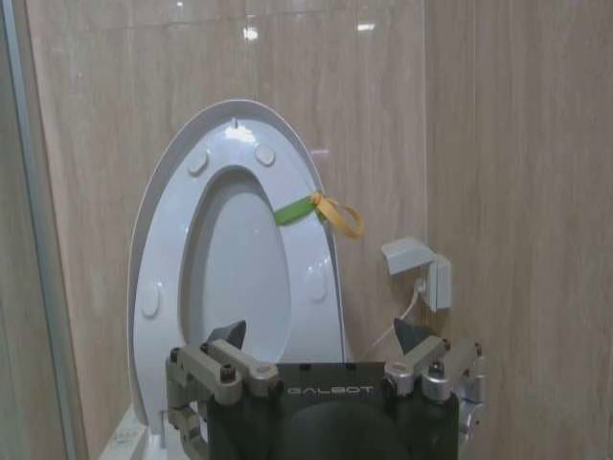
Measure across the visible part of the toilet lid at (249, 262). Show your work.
True size ≈ 37.1 cm
Opposite edges: (129, 272), (334, 255)
Apparent size = √((334 − 129)² + (272 − 255)²) = 206 px
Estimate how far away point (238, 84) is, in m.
0.855
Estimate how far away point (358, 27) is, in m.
0.841
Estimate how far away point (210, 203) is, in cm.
60.6
